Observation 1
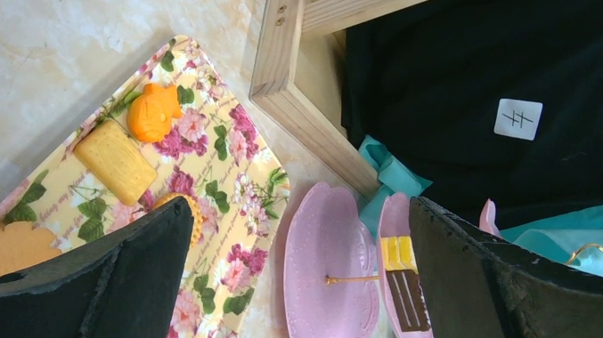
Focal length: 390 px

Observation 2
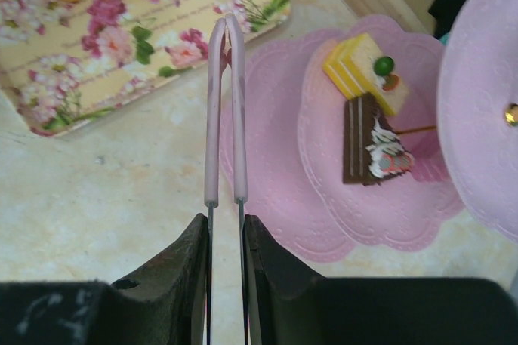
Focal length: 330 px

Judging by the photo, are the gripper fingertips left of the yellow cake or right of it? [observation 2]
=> left
